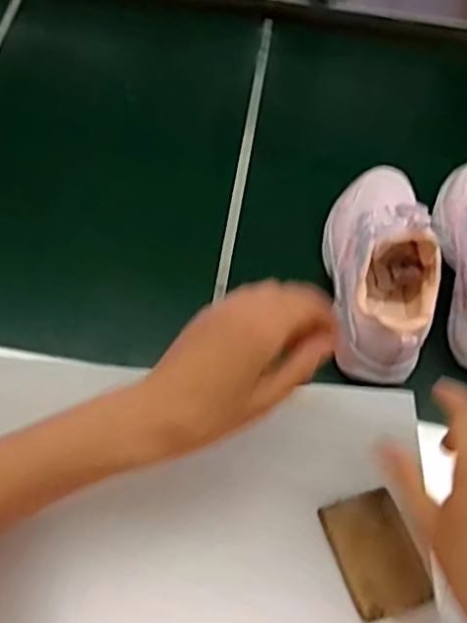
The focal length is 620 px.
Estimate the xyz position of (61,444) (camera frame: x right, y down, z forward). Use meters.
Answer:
(-0.095, 0.073, 0.337)

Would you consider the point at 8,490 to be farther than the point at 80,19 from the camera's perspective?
No

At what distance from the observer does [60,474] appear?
0.338 metres

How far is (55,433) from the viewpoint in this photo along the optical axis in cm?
33.7

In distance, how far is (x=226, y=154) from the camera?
0.663 meters

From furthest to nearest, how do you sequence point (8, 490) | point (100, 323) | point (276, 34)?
point (276, 34) → point (100, 323) → point (8, 490)

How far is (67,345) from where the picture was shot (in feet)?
1.953

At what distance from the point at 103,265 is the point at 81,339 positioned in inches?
3.06

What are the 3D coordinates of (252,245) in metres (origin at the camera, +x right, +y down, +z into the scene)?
(0.018, -0.066, 0.618)

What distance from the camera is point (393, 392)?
1.547 ft

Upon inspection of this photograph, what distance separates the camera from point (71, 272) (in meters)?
0.611

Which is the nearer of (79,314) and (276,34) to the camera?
(79,314)

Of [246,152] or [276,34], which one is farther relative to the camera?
[276,34]

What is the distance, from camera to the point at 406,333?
1.592 feet

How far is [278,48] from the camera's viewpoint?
75.3 cm

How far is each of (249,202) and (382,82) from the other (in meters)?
0.229

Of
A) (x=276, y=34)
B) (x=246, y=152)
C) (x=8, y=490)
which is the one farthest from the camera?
(x=276, y=34)

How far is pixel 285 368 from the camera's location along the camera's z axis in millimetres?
359

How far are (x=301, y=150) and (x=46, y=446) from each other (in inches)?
17.88

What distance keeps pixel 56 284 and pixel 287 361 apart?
0.326 metres

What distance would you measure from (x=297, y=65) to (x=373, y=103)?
10.6 centimetres

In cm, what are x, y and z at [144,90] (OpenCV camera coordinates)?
(-9.8, -24.5, 67.6)

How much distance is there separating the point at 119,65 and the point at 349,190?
0.291m
